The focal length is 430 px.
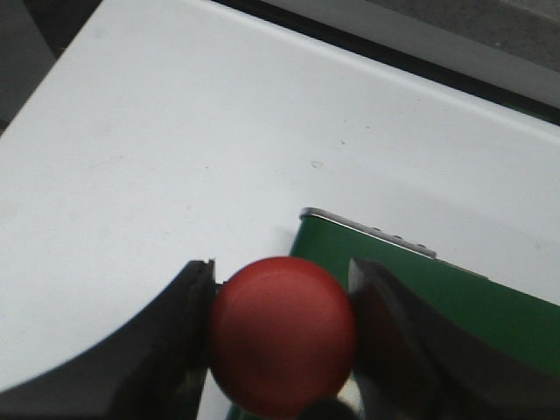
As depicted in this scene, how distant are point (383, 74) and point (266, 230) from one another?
0.176 meters

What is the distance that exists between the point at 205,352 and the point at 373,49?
13.46 inches

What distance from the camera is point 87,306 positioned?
0.288 meters

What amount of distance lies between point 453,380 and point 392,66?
353 mm

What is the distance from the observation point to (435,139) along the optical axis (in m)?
0.357

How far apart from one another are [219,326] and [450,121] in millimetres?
319

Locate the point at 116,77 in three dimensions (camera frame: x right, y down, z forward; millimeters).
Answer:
(-134, -93, 354)

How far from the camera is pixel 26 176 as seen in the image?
0.317m

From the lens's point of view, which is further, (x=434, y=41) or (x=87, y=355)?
(x=434, y=41)

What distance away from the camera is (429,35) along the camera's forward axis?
0.344 meters

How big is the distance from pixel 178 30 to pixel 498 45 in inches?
10.20

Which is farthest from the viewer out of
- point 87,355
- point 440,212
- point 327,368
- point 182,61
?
point 182,61

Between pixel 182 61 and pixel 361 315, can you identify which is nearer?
pixel 361 315

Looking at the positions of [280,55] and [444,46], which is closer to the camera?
[444,46]

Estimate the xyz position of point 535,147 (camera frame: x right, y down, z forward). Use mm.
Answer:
(213, -36, 362)

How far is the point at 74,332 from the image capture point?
0.281 m

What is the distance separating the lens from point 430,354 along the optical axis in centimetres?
7.5

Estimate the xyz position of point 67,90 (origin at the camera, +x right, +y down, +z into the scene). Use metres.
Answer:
(-0.170, -0.080, 0.346)

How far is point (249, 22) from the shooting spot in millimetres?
387

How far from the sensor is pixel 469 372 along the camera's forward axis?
0.068 meters

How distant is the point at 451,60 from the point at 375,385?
33.1 centimetres

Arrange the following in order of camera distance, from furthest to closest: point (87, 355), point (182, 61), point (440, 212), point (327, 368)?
1. point (182, 61)
2. point (440, 212)
3. point (327, 368)
4. point (87, 355)

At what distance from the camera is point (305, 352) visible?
0.324 ft
